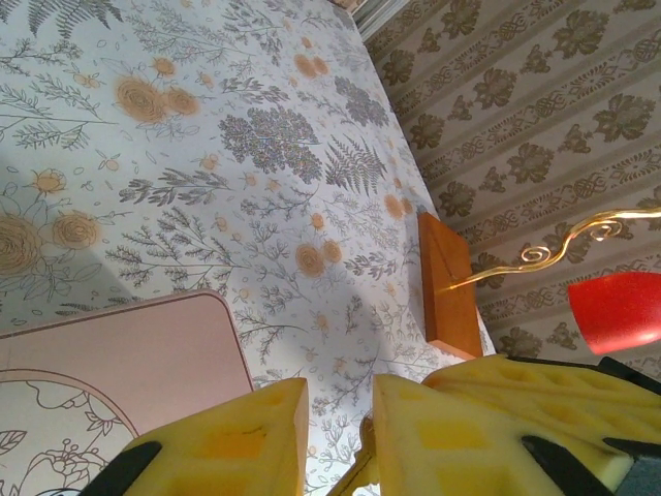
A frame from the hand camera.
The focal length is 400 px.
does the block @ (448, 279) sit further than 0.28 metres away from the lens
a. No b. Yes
b. Yes
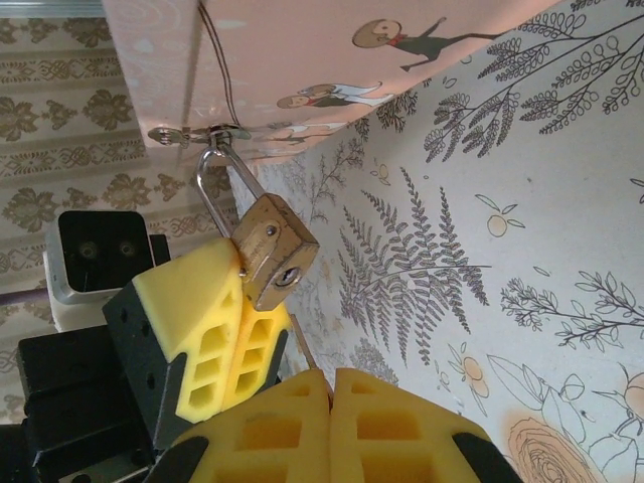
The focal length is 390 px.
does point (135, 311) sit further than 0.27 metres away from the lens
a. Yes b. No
b. No
